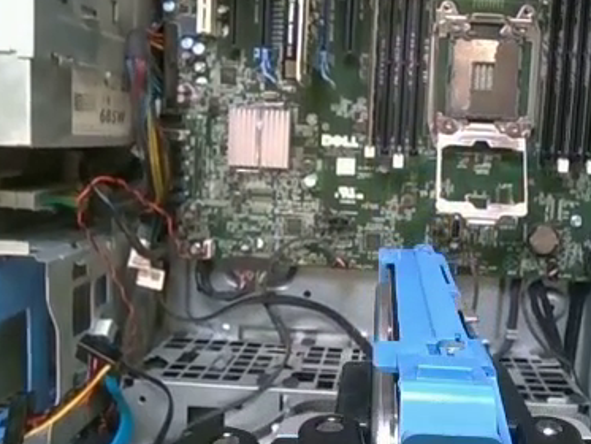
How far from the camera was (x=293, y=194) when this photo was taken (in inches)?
18.04

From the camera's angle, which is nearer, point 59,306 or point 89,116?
point 59,306

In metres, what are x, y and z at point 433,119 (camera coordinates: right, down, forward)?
(0.097, -0.072, 0.433)

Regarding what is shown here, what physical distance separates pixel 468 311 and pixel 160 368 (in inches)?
8.75

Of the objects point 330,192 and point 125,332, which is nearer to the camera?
point 125,332

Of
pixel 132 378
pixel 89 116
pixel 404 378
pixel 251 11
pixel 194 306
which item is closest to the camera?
pixel 404 378

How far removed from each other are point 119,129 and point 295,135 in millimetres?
117

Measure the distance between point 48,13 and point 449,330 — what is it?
0.280 m

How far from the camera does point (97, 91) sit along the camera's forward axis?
389 mm

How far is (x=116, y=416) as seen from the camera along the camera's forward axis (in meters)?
0.415

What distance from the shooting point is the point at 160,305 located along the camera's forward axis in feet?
1.537

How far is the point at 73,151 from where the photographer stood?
0.473 meters

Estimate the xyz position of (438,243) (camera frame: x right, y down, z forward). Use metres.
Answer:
(0.103, 0.016, 0.446)

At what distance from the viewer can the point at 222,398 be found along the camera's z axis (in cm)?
40.1

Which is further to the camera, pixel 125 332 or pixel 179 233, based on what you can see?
pixel 179 233

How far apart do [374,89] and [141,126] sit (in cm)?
15.8

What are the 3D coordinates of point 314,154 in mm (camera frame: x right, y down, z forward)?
(14, -49, 452)

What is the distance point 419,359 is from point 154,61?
1.192ft

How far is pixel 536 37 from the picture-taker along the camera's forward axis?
1.367 feet

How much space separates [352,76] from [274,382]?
215mm

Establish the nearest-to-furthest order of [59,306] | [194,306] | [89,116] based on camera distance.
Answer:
[59,306] < [89,116] < [194,306]

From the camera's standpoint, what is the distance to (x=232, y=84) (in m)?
0.455

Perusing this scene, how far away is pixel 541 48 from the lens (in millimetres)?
417
